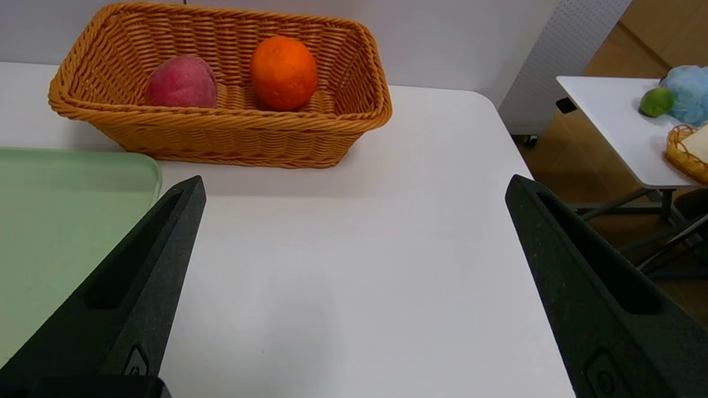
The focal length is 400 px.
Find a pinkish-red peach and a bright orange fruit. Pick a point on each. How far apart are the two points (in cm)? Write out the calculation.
Pinkish-red peach: at (182, 84), depth ≈ 36.3 cm
Bright orange fruit: at (282, 60), depth ≈ 40.3 cm
Difference in the image plane ≈ 9.5 cm
Depth difference = 40.3 - 36.3 = 4.0 cm
Total distance = √(difference in the image plane² + depth difference²) = √(9.5² + 4.0²) = 10.3 cm
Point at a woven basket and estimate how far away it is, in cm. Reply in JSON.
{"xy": [138, 33], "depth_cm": 44.3}
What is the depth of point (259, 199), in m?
0.389
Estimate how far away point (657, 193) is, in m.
1.543
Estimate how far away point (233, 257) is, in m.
0.343
